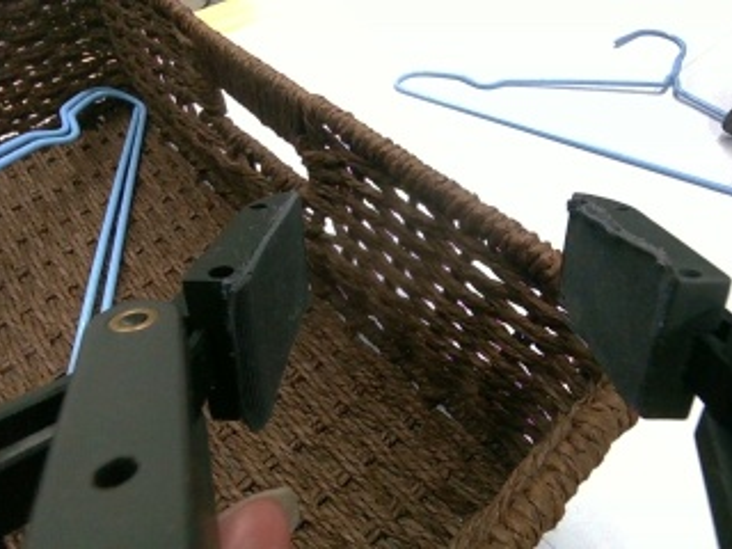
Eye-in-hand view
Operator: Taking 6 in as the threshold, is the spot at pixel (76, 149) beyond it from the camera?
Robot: yes
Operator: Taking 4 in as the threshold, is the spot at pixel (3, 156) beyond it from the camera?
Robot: yes
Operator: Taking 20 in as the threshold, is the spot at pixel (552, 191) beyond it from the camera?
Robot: no
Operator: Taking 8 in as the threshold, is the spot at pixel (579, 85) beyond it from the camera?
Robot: yes
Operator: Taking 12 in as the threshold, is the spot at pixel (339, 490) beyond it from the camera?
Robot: no
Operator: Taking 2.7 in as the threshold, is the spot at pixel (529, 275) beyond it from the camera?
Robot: yes
